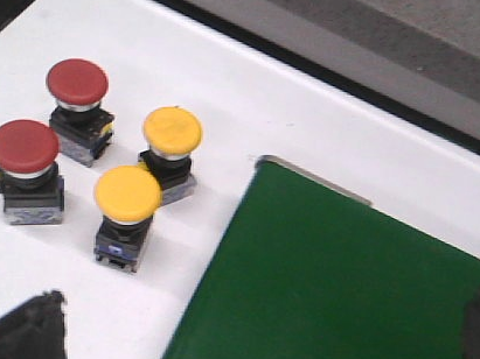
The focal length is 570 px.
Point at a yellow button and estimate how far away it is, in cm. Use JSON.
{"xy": [129, 194], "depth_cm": 33.3}
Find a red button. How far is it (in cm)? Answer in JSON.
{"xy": [25, 147], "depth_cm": 33.4}
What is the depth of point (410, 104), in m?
0.521
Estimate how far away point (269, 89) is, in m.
0.504
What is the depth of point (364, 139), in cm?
49.9
